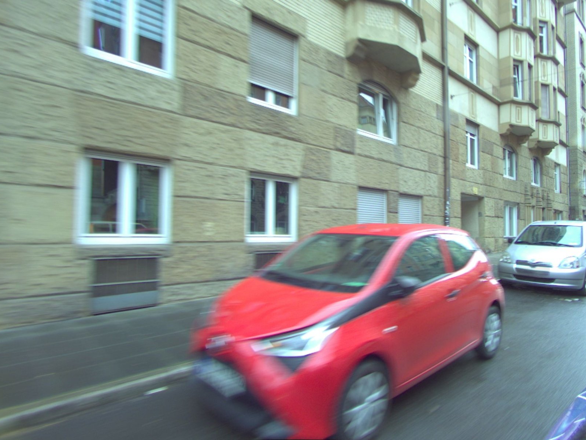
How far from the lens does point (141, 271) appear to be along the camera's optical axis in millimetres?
5984

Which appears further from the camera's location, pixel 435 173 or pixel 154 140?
pixel 435 173

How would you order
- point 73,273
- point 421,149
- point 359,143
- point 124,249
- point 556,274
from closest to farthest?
point 73,273 < point 124,249 < point 556,274 < point 359,143 < point 421,149

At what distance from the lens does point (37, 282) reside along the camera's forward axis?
5012 millimetres

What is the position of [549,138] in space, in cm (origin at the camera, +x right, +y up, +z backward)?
(1308, 403, -1836)

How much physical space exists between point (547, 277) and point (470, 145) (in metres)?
8.18

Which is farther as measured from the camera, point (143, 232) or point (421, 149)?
point (421, 149)

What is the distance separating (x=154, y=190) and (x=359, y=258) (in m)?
4.10

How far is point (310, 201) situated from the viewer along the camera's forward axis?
8345 mm

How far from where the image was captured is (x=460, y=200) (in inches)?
613

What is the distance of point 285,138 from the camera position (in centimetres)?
787

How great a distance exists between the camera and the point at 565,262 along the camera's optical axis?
7286mm

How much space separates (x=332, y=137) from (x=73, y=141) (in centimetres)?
551

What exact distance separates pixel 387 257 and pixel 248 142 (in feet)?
13.6

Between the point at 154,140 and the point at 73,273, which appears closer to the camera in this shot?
the point at 73,273

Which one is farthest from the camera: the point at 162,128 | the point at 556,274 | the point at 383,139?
the point at 383,139

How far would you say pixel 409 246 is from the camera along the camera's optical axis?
323 centimetres

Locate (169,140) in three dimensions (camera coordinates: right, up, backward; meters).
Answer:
(-2.09, 1.30, -6.19)

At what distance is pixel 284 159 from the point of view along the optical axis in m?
7.84

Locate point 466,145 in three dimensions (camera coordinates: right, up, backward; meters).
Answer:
(6.52, 2.70, -13.58)

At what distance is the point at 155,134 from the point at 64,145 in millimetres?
1329

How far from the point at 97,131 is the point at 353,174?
590 cm

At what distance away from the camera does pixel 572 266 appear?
7.18 m
